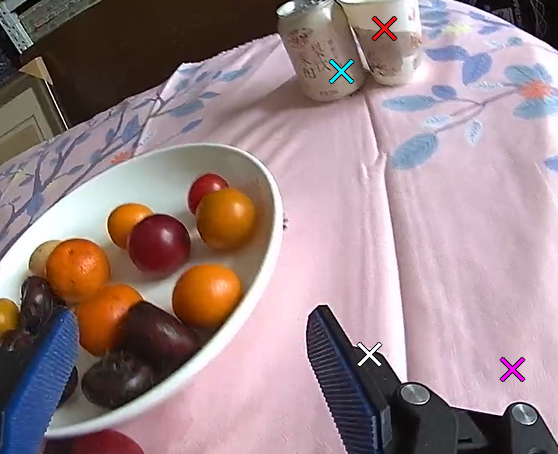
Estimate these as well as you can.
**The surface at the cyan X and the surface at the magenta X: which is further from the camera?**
the surface at the cyan X

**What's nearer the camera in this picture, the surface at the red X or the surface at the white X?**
the surface at the white X

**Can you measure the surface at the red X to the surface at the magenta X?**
roughly 0.27 meters

